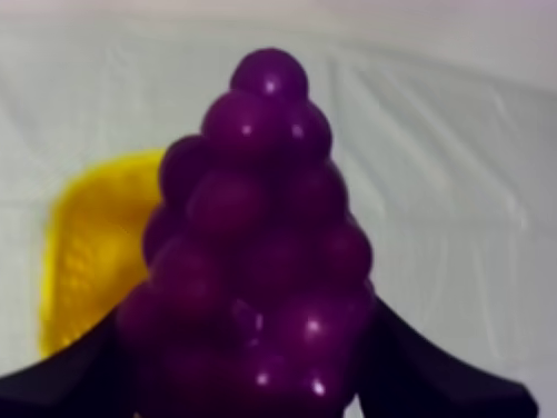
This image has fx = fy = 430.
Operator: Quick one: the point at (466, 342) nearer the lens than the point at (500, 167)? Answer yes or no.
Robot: Yes
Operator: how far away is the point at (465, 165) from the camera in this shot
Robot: Approx. 17.6 inches
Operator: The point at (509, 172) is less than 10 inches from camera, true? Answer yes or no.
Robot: No
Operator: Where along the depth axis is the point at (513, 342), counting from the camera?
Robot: Approx. 16.6 inches
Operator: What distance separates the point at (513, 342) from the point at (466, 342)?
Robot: Approx. 2.9 inches
